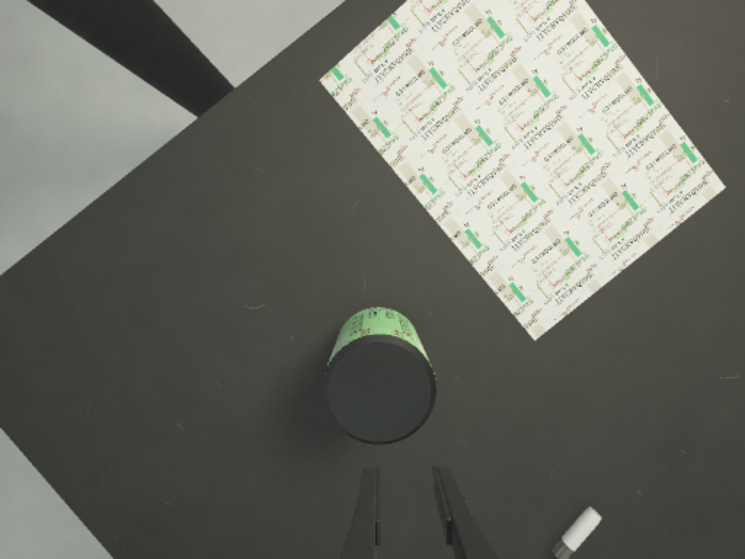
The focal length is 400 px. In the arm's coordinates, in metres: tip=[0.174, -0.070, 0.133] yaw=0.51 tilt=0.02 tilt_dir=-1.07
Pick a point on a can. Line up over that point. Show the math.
Can: pixel (379, 379)
Going straight down, the gripper lands at: (393, 377)
Error right in the image ≈ -0.009 m
Error up in the image ≈ -0.001 m
Image right, in the arm's axes = (cos(yaw), sin(yaw)) = (cos(0.51), sin(0.51)) = (0.873, 0.488)
Image up, in the arm's axes = (-sin(yaw), cos(yaw)) = (-0.488, 0.873)
Move = error right × image right + error up × image up = -0.009 × (0.873, 0.488) + (-0.001) × (-0.488, 0.873) = (-0.007, -0.005) m
Target = tip + move = (0.174, -0.070) + (-0.007, -0.005) = (0.167, -0.075) m
Distance to move = √((-0.007)² + (-0.005)²) = 0.009 m
Lined up already (within 0.02 m)? 0.009 < 0.02, so yes
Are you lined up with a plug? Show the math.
Plug: pixel (576, 533)
Going straight down, the gripper lands at: (393, 377)
Error right in the image ≈ 0.171 m
Error up in the image ≈ -0.185 m
Image right, in the arm's axes = (cos(yaw), sin(yaw)) = (cos(0.51), sin(0.51)) = (0.873, 0.488)
Image up, in the arm's axes = (-sin(yaw), cos(yaw)) = (-0.488, 0.873)
Move = error right × image right + error up × image up = 0.171 × (0.873, 0.488) + (-0.185) × (-0.488, 0.873) = (0.240, -0.078) m
Target = tip + move = (0.174, -0.070) + (0.240, -0.078) = (0.414, -0.148) m
Distance to move = √(0.240² + (-0.078)²) = 0.252 m
Lined up (within 0.02 m)? 0.252 ≥ 0.02, so no
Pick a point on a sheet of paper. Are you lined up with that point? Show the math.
Sheet of paper: pixel (524, 143)
Going straight down, the gripper lands at: (393, 377)
Error right in the image ≈ 0.121 m
Error up in the image ≈ 0.167 m
Image right, in the arm's axes = (cos(yaw), sin(yaw)) = (cos(0.51), sin(0.51)) = (0.873, 0.488)
Image up, in the arm's axes = (-sin(yaw), cos(yaw)) = (-0.488, 0.873)
Move = error right × image right + error up × image up = 0.121 × (0.873, 0.488) + 0.167 × (-0.488, 0.873) = (0.024, 0.205) m
Target = tip + move = (0.174, -0.070) + (0.024, 0.205) = (0.198, 0.135) m
Distance to move = √(0.024² + 0.205²) = 0.206 m
Lined up (within 0.02 m)? 0.206 ≥ 0.02, so no
